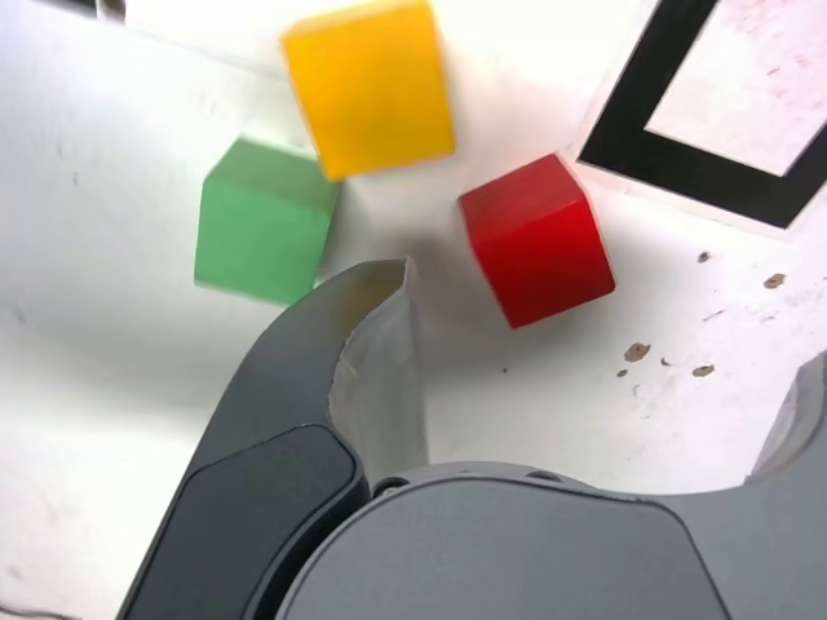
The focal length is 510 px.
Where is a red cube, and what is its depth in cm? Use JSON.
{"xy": [530, 220], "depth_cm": 15.8}
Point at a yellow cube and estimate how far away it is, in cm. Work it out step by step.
Location: (366, 63)
Endpoints: (300, 104), (442, 71)
Apparent size = sqrt((442 - 300)^2 + (104 - 71)^2) = 146 px
Actual size: about 3.9 cm
Distance = focal length * actual size / apparent size = 510 * 3.9 / 146 = 13.6 cm
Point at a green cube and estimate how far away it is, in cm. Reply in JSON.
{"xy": [268, 199], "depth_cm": 15.4}
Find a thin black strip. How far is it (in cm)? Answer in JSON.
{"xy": [622, 147], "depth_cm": 18.5}
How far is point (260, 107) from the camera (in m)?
0.175
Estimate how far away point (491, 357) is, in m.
0.244
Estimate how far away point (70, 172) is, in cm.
18.8
